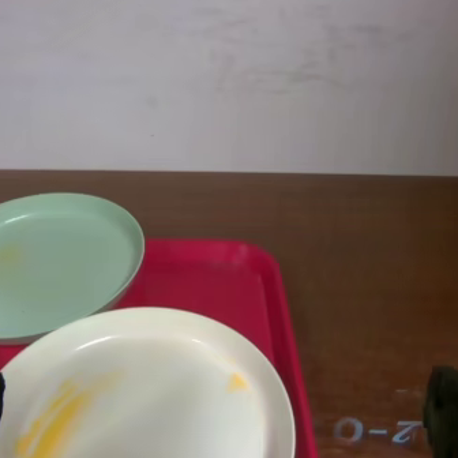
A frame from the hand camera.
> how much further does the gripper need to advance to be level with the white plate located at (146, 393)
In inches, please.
5.8 in
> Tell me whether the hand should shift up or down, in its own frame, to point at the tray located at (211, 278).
down
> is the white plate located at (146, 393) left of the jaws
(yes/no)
yes
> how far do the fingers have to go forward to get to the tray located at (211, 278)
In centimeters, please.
27.5 cm
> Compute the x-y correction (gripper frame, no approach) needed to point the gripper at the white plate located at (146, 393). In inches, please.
left by 1.7 in, then down by 6.0 in
